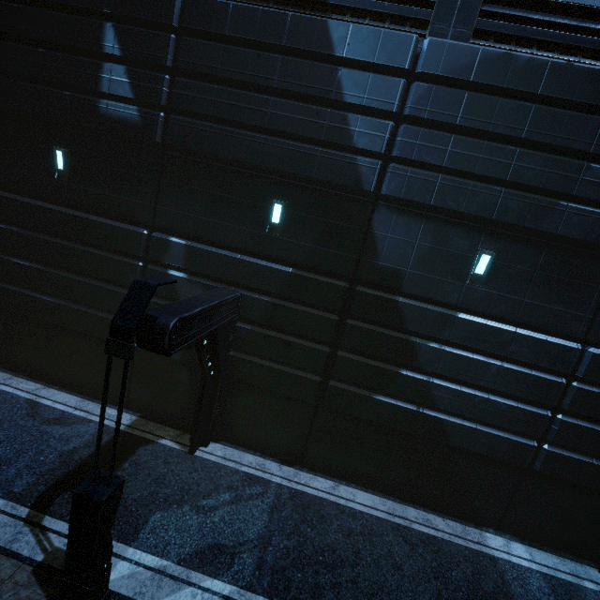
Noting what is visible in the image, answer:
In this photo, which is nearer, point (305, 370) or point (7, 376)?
point (305, 370)

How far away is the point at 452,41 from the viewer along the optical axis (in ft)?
22.5

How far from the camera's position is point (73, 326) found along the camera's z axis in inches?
373

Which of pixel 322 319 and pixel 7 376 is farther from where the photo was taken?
pixel 7 376

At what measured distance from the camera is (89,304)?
364 inches

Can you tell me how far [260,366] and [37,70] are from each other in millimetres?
10311

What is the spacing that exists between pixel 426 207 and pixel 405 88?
2837 mm

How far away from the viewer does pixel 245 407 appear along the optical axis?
9297mm

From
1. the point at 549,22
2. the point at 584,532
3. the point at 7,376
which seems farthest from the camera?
the point at 7,376

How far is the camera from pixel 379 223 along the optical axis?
7883 mm

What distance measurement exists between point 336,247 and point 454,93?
444cm

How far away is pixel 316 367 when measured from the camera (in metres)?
8.54

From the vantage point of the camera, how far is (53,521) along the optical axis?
20.3 feet

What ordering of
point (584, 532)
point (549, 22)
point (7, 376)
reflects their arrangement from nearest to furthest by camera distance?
point (549, 22)
point (584, 532)
point (7, 376)

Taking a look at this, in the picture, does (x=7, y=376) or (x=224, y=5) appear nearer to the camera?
(x=224, y=5)

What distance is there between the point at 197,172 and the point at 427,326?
753 cm

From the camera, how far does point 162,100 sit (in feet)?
26.2

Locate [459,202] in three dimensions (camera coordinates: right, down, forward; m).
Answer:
(3.91, -2.37, 7.34)

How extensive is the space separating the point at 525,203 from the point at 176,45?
9659 millimetres

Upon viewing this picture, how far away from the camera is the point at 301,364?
28.2 feet

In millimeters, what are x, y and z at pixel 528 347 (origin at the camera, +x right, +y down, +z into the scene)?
(5817, 1206, 7645)

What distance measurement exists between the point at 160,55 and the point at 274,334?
7.90 m

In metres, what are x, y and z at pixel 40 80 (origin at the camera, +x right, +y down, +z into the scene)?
(-7.24, -6.14, 8.38)
